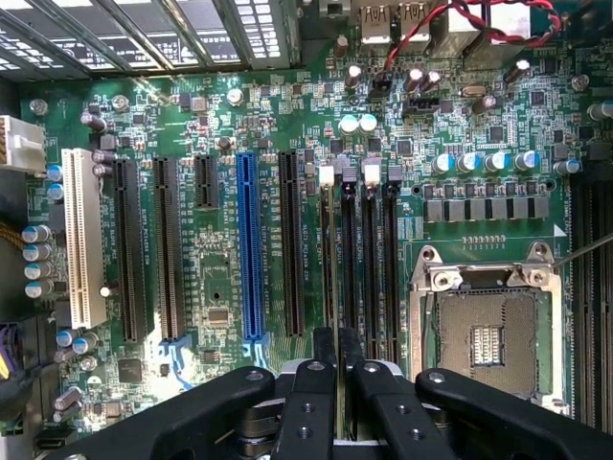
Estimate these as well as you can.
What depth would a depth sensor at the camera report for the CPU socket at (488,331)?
190mm
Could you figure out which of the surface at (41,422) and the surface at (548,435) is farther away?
the surface at (41,422)
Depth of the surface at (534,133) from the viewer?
187mm
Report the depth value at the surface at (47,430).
194mm
